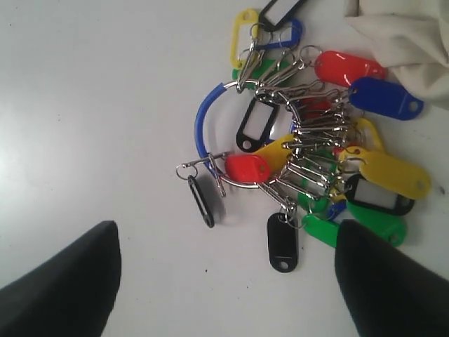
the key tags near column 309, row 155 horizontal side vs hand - Right.
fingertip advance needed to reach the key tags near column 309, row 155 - 13 centimetres.
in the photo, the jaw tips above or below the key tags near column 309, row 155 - Below.
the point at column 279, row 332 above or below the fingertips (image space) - Below.
